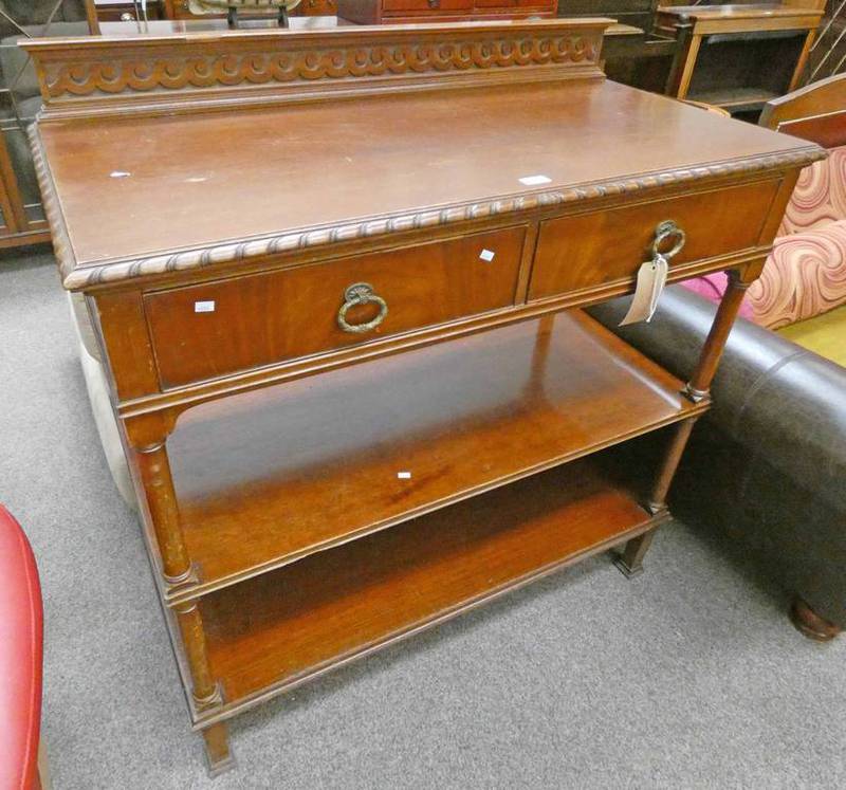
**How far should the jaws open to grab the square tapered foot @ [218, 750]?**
0.04m

